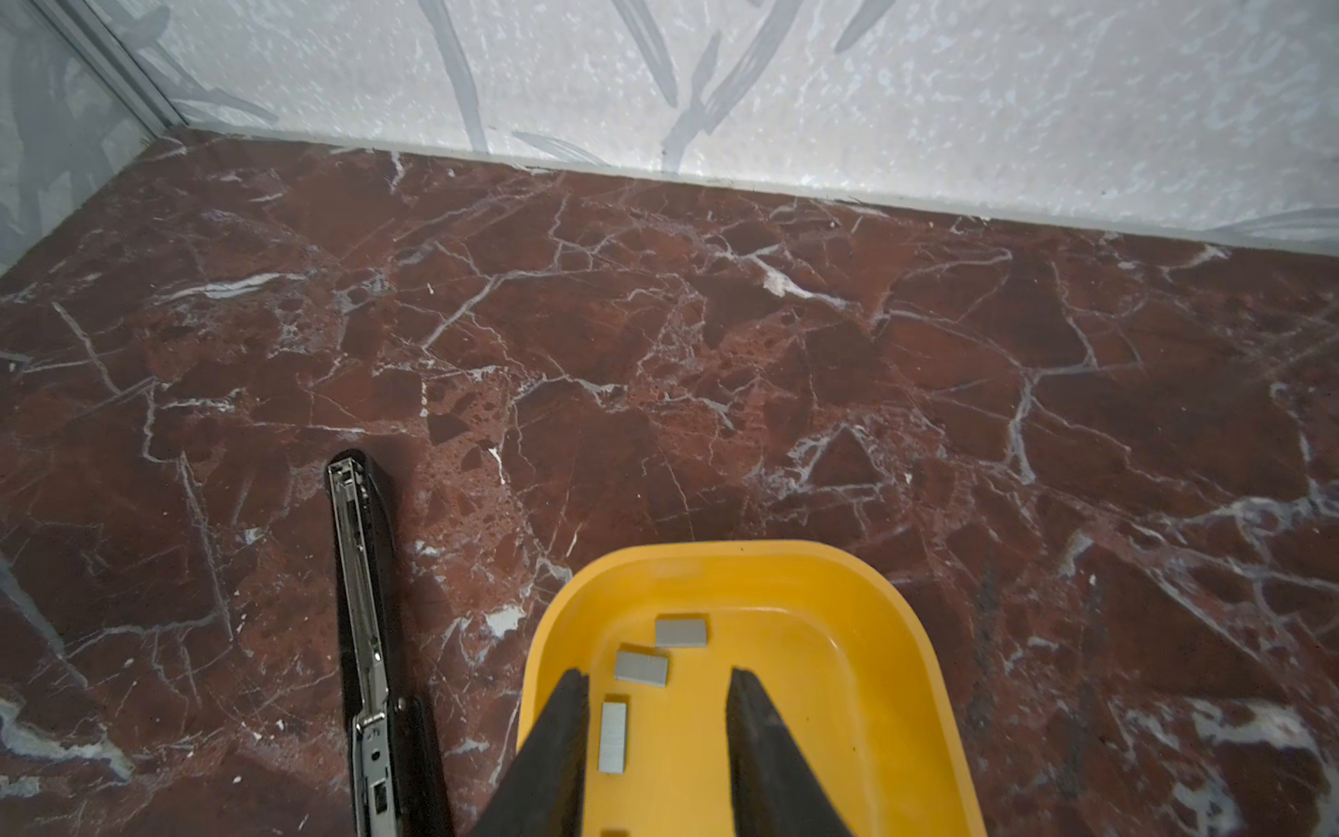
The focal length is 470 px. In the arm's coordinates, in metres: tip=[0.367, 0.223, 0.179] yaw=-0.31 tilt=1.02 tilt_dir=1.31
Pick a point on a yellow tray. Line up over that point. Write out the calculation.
Yellow tray: at (723, 556)
Spot straight below the gripper: (671, 713)
Error right in the picture ≈ 0.026 m
Error up in the picture ≈ 0.054 m
Picture right, in the arm's axes = (cos(yaw), sin(yaw)) = (cos(-0.31), sin(-0.31)) = (0.952, -0.305)
Picture up, in the arm's axes = (-sin(yaw), cos(yaw)) = (0.305, 0.952)
Move = error right · picture right + error up · picture up = 0.026 · (0.952, -0.305) + 0.054 · (0.305, 0.952) = (0.041, 0.043) m
New position = tip + move = (0.367, 0.223) + (0.041, 0.043) = (0.408, 0.266) m
Length of the move = √(0.041² + 0.043²) = 0.059 m
Lined up to begin with (within 0.02 m)? 0.059 ≥ 0.02, so no
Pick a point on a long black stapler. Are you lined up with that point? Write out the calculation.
Long black stapler: at (364, 580)
Spot straight below the gripper: (671, 713)
Error right in the picture ≈ -0.162 m
Error up in the picture ≈ 0.059 m
Picture right, in the arm's axes = (cos(yaw), sin(yaw)) = (cos(-0.31), sin(-0.31)) = (0.952, -0.305)
Picture up, in the arm's axes = (-sin(yaw), cos(yaw)) = (0.305, 0.952)
Move = error right · picture right + error up · picture up = -0.162 · (0.952, -0.305) + 0.059 · (0.305, 0.952) = (-0.136, 0.106) m
New position = tip + move = (0.367, 0.223) + (-0.136, 0.106) = (0.231, 0.329) m
Length of the move = √((-0.136)² + 0.106²) = 0.172 m
Lined up (within 0.02 m)? 0.172 ≥ 0.02, so no
